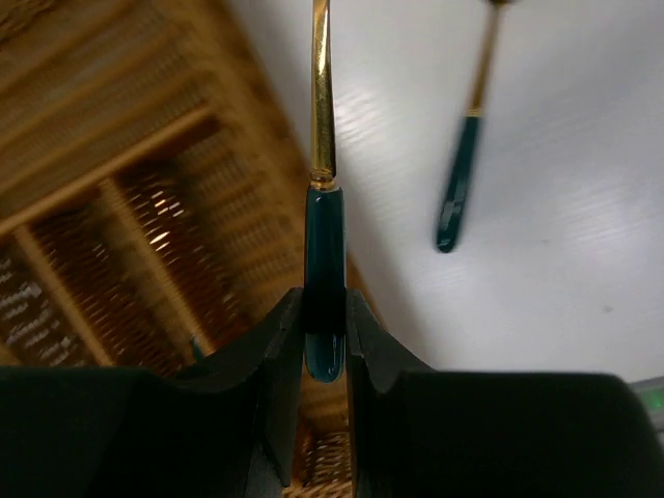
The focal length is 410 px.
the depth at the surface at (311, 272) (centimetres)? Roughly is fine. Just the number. 13
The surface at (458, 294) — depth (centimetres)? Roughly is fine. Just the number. 28
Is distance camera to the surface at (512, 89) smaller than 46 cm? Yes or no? Yes.
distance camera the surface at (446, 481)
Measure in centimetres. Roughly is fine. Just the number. 3
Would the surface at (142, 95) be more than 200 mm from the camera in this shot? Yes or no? Yes.
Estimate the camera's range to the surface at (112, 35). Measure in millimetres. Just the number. 251
